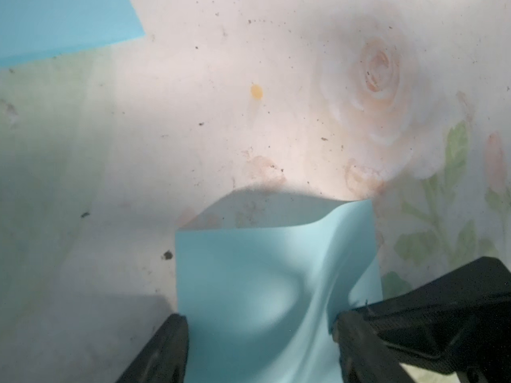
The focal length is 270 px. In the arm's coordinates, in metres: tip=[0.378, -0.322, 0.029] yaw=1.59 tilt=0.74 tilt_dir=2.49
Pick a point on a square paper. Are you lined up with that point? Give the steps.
Square paper: at (261, 281)
Spot straight below the gripper: (246, 303)
Offset right in the image: about 0.006 m
Offset up in the image: about 0.007 m
Image right, in the arm's axes = (cos(yaw), sin(yaw)) = (cos(1.59), sin(1.59)) = (-0.019, 1.000)
Image up, in the arm's axes = (-sin(yaw), cos(yaw)) = (-1.000, -0.019)
Move = offset right * image right + offset up * image up = 0.006 * (-0.019, 1.000) + 0.007 * (-1.000, -0.019) = (-0.007, 0.006) m
Goal = tip + move = (0.378, -0.322) + (-0.007, 0.006) = (0.371, -0.316) m
Distance to move = sqrt((-0.007)^2 + 0.006^2) = 0.009 m
Lined up (within 0.02 m)? 0.009 < 0.02, so yes
